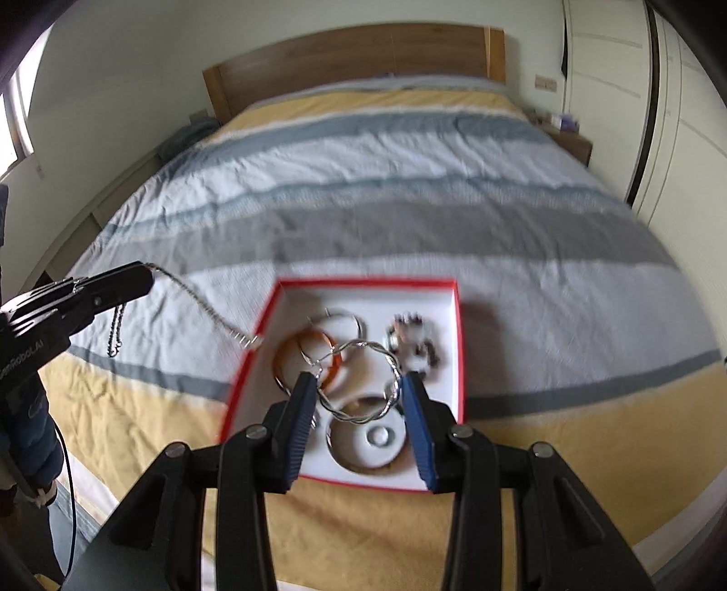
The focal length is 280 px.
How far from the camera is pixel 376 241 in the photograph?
0.383 m

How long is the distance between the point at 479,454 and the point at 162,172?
1360mm

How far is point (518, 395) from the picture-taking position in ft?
0.727

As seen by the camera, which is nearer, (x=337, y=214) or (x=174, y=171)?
(x=337, y=214)

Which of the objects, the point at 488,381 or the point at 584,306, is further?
the point at 584,306

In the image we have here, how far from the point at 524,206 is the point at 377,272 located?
29.9 cm

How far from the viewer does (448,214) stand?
1.324 ft

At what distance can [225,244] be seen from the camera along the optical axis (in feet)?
1.443

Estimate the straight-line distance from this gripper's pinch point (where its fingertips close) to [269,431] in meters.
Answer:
0.060

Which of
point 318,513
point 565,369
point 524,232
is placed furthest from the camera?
point 524,232

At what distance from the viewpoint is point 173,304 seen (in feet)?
1.203

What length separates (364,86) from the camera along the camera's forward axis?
103.5 centimetres

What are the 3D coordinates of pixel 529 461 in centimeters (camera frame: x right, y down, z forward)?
(5.0, 4.6, 6.1)

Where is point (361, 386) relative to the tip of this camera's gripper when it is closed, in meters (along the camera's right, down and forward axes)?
(0.000, 0.040, 0.131)

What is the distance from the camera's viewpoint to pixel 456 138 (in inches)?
25.63

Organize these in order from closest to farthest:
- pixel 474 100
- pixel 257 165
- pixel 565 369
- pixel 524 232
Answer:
1. pixel 565 369
2. pixel 524 232
3. pixel 257 165
4. pixel 474 100

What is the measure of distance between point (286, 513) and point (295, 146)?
2.908 ft

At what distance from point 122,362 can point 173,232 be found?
13.83 inches

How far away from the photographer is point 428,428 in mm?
80

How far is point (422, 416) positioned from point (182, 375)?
31.2cm

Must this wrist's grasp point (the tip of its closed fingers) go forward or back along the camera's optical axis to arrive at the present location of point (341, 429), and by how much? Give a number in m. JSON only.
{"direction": "forward", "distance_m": 0.105}

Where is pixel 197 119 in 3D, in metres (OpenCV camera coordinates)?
(-1.154, -1.330, 1.410)

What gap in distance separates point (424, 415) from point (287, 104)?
4.787 ft

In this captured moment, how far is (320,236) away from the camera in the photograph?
410 millimetres

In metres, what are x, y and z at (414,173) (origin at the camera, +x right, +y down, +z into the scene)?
(0.111, -0.267, 0.512)

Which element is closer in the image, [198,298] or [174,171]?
[198,298]

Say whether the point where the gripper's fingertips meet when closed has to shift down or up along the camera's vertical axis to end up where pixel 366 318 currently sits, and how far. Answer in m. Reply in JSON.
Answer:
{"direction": "up", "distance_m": 0.023}
